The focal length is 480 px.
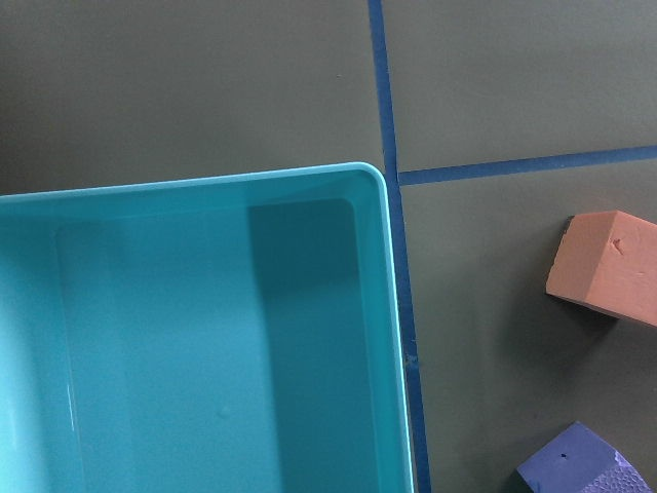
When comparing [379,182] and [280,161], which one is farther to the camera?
[280,161]

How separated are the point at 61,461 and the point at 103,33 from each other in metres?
0.316

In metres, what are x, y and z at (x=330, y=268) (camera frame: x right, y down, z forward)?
(0.001, 0.014, 0.353)

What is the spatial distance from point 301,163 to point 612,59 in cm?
24.4

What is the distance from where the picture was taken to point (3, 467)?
0.307 meters

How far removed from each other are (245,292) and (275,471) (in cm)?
13.7

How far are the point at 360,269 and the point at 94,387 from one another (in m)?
0.216

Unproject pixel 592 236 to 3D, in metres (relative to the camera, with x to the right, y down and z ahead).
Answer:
(0.175, -0.008, 0.317)

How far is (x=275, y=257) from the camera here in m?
0.352

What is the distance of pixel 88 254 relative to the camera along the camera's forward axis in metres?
0.350

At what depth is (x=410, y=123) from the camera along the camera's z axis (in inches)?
13.87

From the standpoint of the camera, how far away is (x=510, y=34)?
0.351 meters

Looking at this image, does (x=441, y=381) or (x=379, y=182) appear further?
(x=441, y=381)

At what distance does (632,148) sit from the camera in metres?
0.356

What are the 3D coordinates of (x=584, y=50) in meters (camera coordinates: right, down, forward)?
(0.189, -0.147, 0.352)

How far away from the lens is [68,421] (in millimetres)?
352

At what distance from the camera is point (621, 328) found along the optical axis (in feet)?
1.184

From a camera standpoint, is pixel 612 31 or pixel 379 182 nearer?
pixel 379 182

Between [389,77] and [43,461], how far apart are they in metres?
0.378

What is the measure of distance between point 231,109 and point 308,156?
0.066 meters

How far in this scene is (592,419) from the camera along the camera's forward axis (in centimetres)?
36.3
